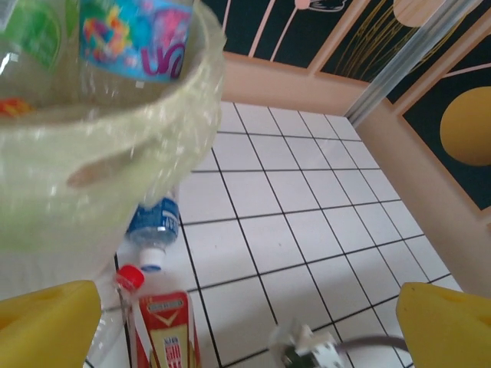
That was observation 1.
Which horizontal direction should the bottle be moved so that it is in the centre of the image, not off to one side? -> right
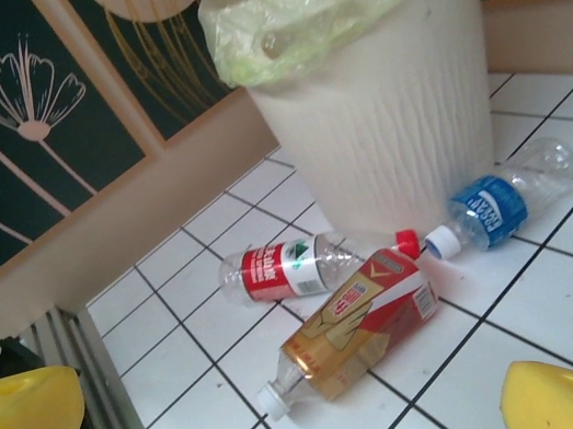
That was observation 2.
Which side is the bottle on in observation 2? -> right
